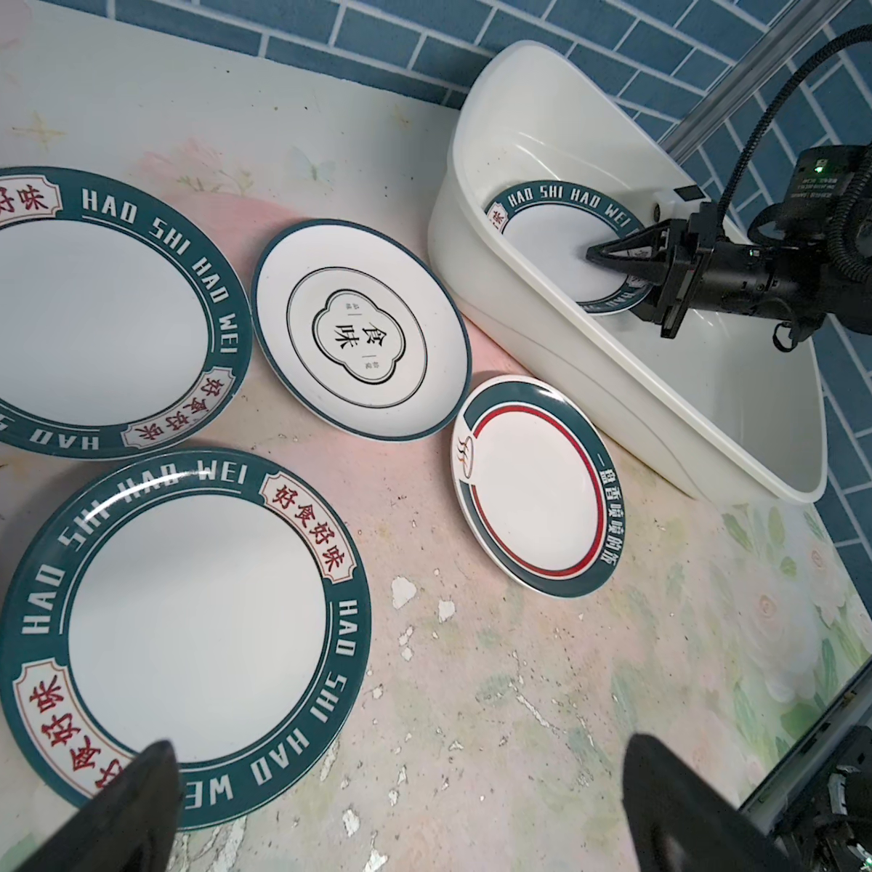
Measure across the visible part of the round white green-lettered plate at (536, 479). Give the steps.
Real size ≈ 17.9 cm
Opposite edges: (479, 387), (597, 588)
Size in pixels = √((597 - 479)² + (588 - 387)²) = 233 px
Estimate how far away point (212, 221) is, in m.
0.354
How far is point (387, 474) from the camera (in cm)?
35.6
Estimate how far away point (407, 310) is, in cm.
40.9
